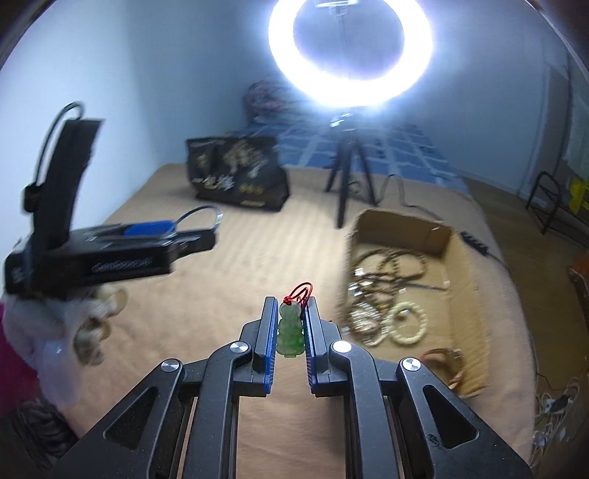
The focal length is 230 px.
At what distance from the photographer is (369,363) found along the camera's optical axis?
6.7cm

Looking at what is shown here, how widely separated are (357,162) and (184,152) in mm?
630

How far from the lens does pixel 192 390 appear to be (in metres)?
0.061

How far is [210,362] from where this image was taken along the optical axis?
2.69 inches

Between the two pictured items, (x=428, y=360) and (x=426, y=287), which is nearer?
(x=428, y=360)

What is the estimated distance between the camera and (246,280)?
12.61 inches

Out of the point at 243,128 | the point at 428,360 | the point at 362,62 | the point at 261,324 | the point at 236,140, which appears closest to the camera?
the point at 261,324

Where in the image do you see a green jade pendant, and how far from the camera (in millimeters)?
(290, 330), 112 millimeters

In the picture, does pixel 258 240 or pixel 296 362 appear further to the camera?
pixel 258 240

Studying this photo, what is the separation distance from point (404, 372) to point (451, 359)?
8.04 inches

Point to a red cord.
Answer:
[300,289]

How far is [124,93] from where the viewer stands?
411 millimetres

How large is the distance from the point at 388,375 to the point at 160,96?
0.863 metres

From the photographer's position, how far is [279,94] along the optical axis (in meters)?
0.958

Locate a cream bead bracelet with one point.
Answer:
[409, 326]

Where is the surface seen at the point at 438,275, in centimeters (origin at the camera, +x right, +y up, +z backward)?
(23.0, -4.7, -29.4)

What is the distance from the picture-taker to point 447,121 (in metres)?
1.132

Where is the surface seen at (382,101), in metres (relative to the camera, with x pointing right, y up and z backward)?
(0.145, 0.224, -0.282)

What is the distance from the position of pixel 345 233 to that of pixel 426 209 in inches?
8.82

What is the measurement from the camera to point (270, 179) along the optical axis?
1.345ft
